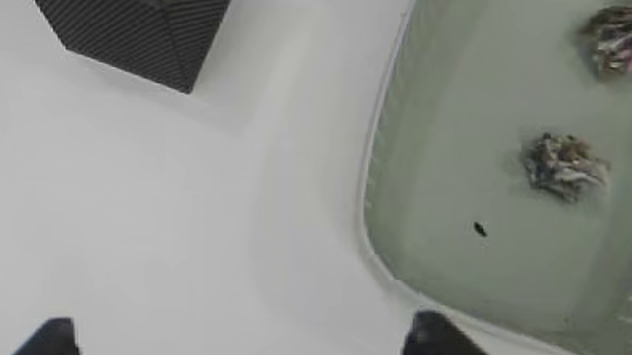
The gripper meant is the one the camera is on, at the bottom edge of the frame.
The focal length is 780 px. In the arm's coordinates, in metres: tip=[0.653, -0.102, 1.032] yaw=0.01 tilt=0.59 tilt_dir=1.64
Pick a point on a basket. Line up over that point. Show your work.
Basket: at (629, 279)
Going straight down, the gripper lands at: (247, 312)
Gap right in the image ≈ 0.174 m
Gap up in the image ≈ 0.014 m
Image right, in the arm's axes = (cos(yaw), sin(yaw)) = (cos(0.01), sin(0.01)) = (1.000, 0.010)
Image up, in the arm's axes = (-sin(yaw), cos(yaw)) = (-0.010, 1.000)
Move = gap right * image right + gap up * image up = 0.174 * (1.000, 0.010) + 0.014 * (-0.010, 1.000) = (0.174, 0.016) m
New position = tip + move = (0.653, -0.102) + (0.174, 0.016) = (0.827, -0.086) m
Distance to move = sqrt(0.174^2 + 0.016^2) = 0.175 m
Lined up before moving (within 0.02 m)? 0.175 >= 0.02, so no
